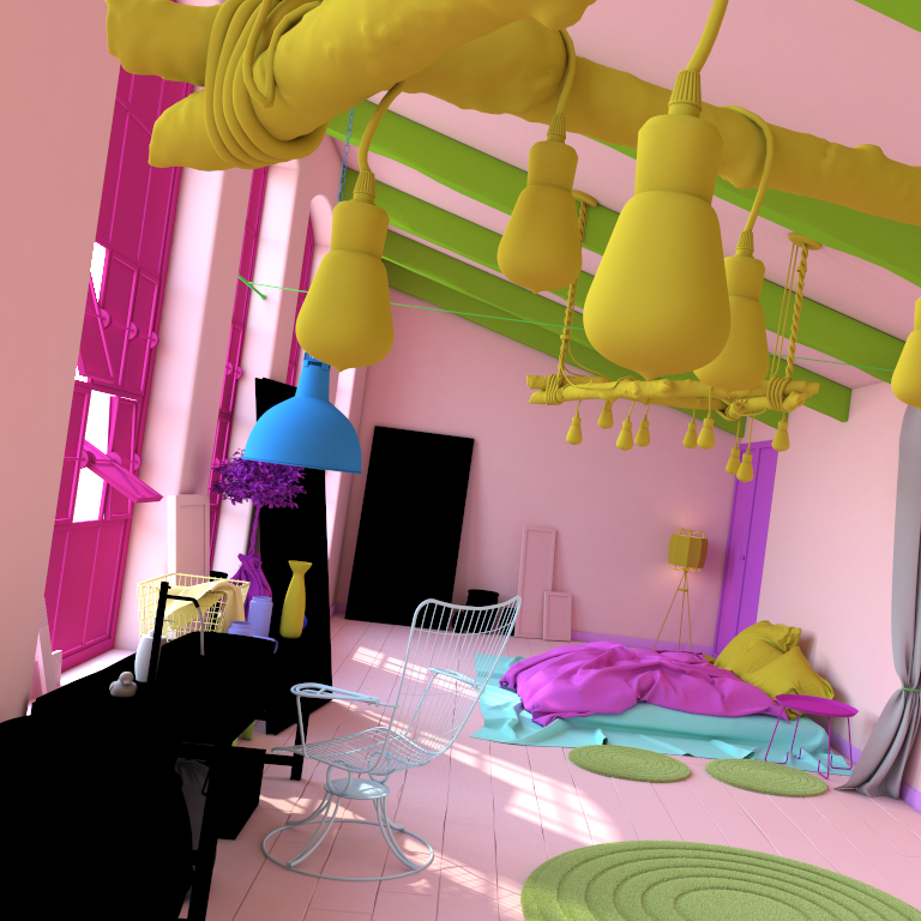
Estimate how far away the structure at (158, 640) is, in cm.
400.9
